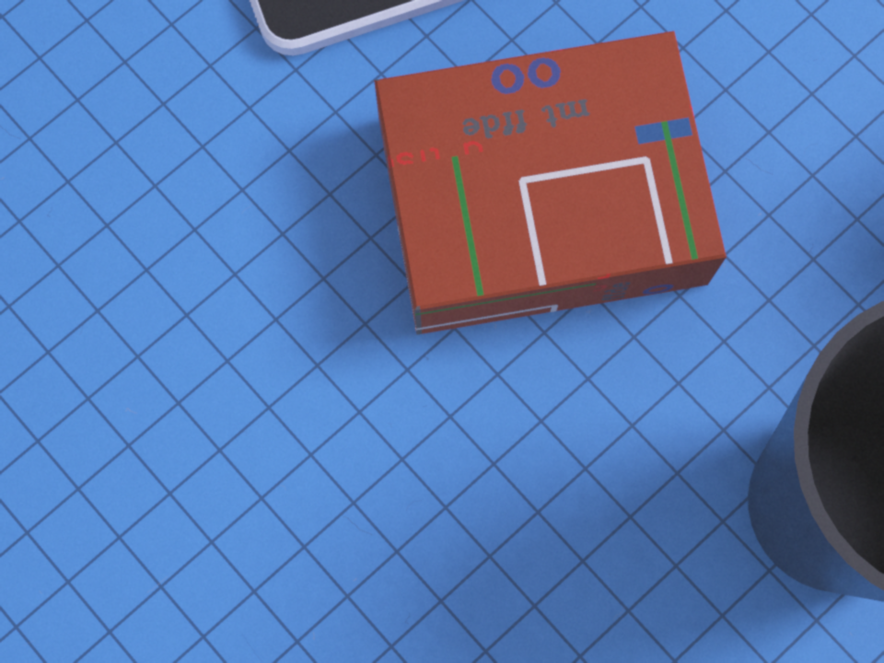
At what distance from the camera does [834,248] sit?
1.397 ft

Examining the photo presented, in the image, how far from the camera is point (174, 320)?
421mm

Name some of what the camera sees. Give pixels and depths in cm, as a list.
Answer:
- box (548,182): 39.9 cm

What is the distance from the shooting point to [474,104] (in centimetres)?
40.4

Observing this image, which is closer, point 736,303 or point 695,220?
point 695,220

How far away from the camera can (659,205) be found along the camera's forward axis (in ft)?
1.303

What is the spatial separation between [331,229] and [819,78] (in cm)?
15.3

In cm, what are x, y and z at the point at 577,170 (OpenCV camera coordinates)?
(3.7, -4.4, 40.0)

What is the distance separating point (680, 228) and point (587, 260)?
2.7cm

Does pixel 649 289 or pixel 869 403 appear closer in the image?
pixel 869 403

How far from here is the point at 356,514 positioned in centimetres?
40.8

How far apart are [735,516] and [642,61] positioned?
130mm

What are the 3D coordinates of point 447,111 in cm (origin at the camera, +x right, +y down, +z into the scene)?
(0.1, -6.1, 40.4)

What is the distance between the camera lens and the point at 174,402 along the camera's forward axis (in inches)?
16.37

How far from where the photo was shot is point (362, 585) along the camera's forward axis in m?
0.404

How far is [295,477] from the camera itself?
0.411 m

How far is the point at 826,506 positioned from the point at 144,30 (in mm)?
244
